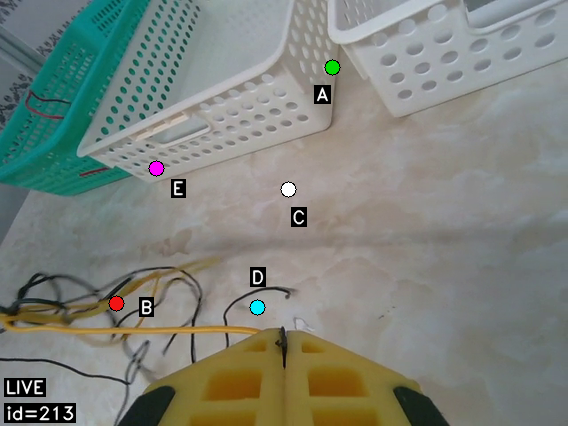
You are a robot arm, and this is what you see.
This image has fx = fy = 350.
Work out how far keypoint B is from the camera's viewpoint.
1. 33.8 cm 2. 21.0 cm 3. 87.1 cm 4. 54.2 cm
1. 33.8 cm
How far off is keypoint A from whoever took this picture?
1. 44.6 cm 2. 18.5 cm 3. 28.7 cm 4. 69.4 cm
3. 28.7 cm
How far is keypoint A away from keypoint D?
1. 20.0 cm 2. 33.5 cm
1. 20.0 cm
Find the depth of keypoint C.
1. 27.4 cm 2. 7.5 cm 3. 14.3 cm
1. 27.4 cm
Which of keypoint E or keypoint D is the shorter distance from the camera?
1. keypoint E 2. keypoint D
2. keypoint D
